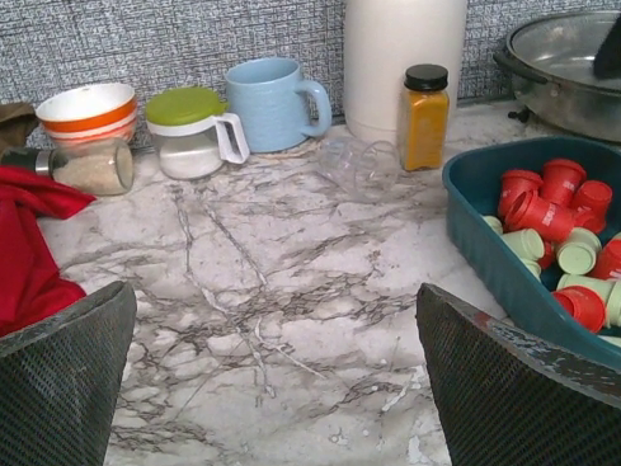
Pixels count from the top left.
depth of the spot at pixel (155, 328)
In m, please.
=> 0.400 m
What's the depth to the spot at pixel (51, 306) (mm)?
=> 411 mm
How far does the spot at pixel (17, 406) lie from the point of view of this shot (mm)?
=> 83 mm
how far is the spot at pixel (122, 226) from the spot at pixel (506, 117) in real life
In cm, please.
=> 48.8 cm
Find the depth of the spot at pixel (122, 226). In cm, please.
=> 50.8 cm
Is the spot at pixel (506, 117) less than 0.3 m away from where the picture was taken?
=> no
